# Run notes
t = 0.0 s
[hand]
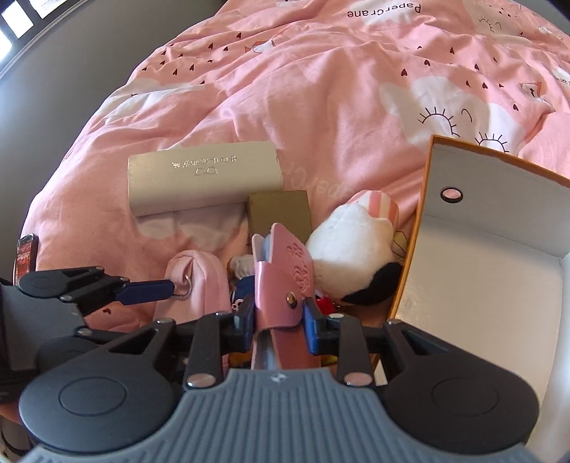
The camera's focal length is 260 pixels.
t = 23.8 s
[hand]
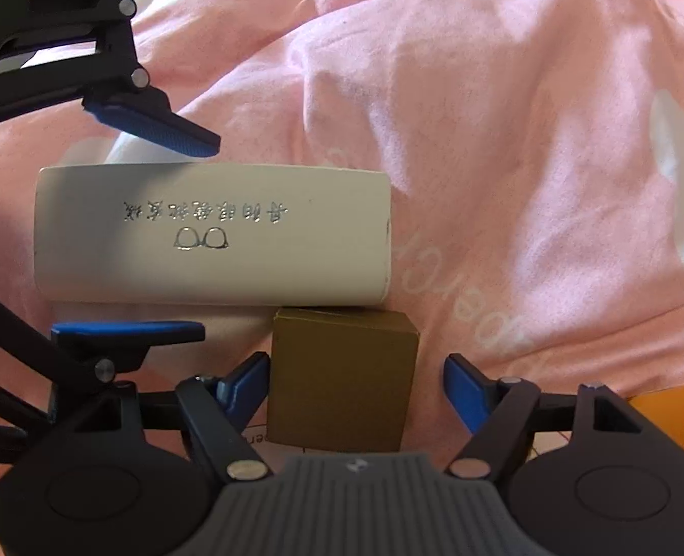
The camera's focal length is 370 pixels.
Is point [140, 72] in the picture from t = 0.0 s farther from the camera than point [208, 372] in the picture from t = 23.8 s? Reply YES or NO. YES.
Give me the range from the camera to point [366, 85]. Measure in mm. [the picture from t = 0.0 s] 286 millimetres.
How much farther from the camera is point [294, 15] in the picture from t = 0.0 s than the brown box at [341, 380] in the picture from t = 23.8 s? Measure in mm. 292 millimetres.
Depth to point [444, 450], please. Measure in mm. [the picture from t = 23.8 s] 163 millimetres.
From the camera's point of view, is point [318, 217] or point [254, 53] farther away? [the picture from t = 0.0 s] Point [254, 53].
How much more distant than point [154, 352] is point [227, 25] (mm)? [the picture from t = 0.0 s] 436 millimetres.
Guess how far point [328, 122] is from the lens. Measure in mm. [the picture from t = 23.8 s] 163 millimetres.
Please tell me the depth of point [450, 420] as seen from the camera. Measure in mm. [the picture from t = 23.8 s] 163 millimetres.
